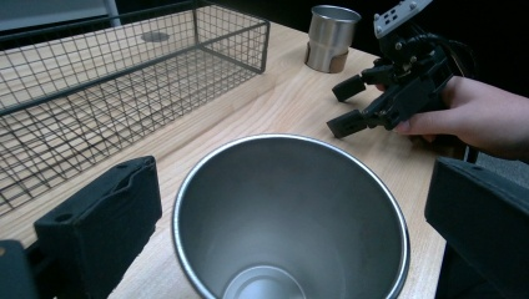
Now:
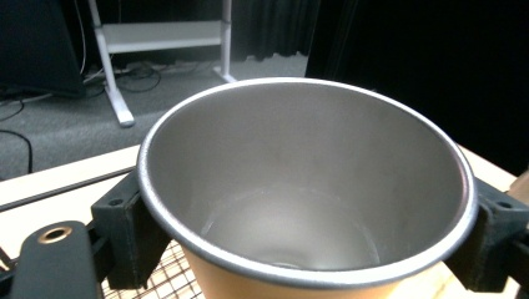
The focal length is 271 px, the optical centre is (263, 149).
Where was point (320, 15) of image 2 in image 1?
out of view
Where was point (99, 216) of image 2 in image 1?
on the gripper
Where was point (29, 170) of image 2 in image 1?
out of view
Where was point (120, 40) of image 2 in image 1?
out of view
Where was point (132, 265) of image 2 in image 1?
on the gripper
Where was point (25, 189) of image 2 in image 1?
out of view
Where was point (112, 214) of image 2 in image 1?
on the gripper
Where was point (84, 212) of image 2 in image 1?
out of view
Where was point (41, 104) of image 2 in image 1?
out of view
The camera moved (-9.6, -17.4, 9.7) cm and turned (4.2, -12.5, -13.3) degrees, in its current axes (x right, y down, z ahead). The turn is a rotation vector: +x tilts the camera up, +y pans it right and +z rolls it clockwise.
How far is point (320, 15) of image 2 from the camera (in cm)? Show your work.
Same point in image 1: out of view, so can't triangulate
Estimated depth ≈ 132.7 cm
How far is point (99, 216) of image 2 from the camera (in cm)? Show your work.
Same point in image 1: it moves with the camera, so can't triangulate
Estimated depth ≈ 6.5 cm
